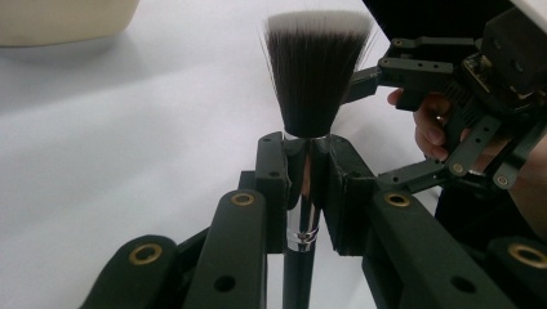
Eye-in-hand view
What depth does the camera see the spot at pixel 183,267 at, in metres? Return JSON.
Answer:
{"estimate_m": 0.066}
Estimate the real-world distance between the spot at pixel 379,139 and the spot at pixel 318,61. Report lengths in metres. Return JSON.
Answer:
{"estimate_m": 0.273}
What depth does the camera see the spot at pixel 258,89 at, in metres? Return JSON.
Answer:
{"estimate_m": 0.232}
